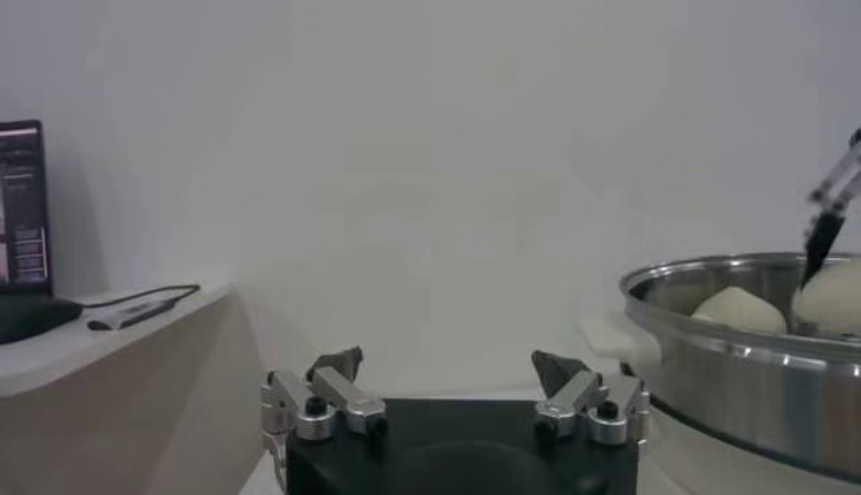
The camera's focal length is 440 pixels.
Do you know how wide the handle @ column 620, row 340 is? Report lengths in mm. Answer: 44 millimeters.
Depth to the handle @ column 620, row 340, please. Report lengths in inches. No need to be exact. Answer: 12 inches.
